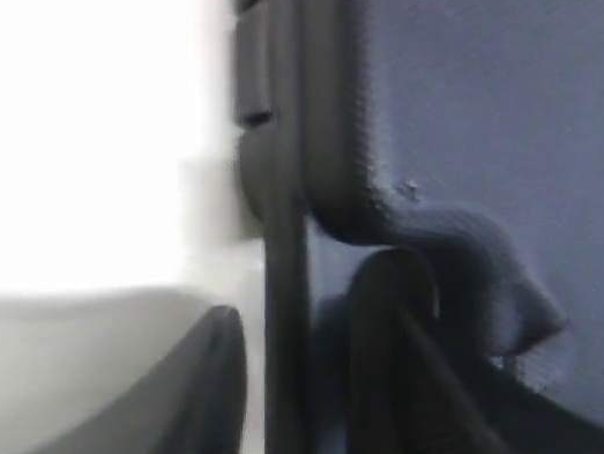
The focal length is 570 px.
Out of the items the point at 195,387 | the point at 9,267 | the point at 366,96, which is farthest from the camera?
the point at 9,267

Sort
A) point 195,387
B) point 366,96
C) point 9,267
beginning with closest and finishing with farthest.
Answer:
point 195,387, point 366,96, point 9,267

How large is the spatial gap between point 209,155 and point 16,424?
79mm

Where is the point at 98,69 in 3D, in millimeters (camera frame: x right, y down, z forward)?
(-49, -38, 140)

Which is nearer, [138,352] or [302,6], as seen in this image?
[302,6]

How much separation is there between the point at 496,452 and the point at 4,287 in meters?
0.112

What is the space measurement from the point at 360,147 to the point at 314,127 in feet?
0.035

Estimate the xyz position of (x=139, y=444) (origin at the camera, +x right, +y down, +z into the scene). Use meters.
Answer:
(-0.019, 0.025, 0.067)

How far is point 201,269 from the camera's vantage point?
0.506ft

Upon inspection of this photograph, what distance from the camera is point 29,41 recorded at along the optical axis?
0.433 ft

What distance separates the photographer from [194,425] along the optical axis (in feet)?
0.257

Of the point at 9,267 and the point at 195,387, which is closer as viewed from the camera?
the point at 195,387

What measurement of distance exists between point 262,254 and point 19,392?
2.68 inches

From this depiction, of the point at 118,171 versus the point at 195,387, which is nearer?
the point at 195,387

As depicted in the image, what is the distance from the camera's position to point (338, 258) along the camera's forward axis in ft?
0.373

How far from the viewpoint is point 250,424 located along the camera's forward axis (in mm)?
163

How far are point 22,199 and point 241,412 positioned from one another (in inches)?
2.73

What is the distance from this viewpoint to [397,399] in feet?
0.368

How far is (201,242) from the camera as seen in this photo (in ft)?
0.504

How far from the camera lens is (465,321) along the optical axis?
11.8 centimetres

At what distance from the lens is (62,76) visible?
13.6 cm

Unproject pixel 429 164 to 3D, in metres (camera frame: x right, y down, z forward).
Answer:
(0.025, -0.012, 0.112)

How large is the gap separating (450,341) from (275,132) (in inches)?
2.21
